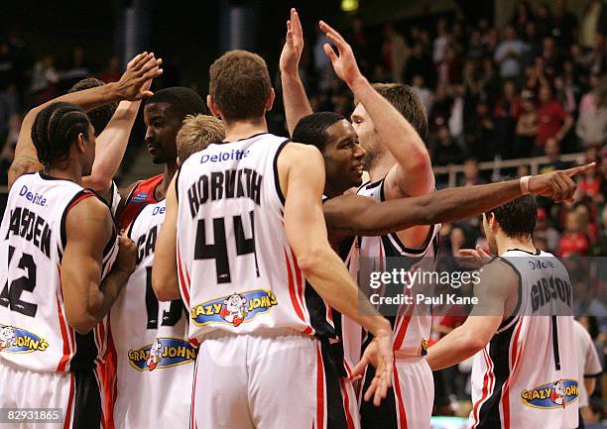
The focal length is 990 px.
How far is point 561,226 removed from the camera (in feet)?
44.9

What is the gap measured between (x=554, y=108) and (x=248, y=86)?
12158mm

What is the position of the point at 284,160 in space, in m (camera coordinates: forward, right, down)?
(4.19, -0.08, -0.23)

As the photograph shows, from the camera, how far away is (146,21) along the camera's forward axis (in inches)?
795

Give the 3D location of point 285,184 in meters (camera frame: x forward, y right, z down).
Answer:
(4.18, -0.08, -0.13)

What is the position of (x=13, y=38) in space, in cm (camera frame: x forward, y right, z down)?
(2081, -613, -373)

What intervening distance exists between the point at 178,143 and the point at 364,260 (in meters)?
1.10

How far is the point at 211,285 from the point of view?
4.28 meters

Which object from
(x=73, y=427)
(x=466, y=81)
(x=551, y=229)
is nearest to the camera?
(x=73, y=427)

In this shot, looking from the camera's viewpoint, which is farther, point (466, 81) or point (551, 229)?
point (466, 81)

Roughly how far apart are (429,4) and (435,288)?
18.5 meters

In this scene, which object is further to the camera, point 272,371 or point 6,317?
point 6,317

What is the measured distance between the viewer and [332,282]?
3.95m

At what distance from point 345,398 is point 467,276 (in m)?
2.10

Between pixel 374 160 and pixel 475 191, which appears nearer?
pixel 475 191

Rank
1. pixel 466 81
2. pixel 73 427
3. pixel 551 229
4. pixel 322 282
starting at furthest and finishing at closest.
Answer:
pixel 466 81 → pixel 551 229 → pixel 73 427 → pixel 322 282

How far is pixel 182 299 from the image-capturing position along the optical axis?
4.52m

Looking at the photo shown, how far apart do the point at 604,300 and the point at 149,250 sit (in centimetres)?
782

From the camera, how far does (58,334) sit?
4.75m

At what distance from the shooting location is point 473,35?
63.2 feet

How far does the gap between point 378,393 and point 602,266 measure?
892 centimetres

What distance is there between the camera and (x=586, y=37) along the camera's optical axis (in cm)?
1811

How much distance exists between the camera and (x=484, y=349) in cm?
539
